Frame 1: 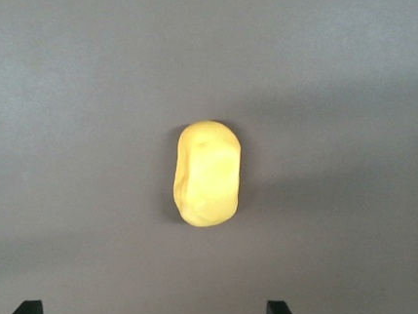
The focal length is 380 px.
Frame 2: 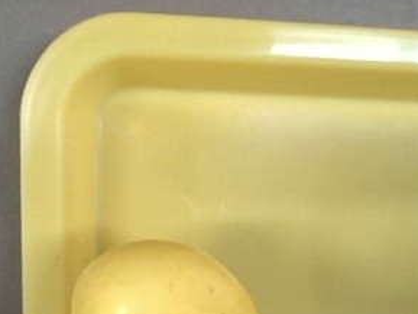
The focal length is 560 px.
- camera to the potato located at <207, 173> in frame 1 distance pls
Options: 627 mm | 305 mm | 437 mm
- 305 mm
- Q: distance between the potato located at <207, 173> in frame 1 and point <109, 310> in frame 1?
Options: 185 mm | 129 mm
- 185 mm
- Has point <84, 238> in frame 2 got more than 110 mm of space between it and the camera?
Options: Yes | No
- Yes
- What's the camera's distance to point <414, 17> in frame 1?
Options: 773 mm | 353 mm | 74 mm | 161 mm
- 353 mm
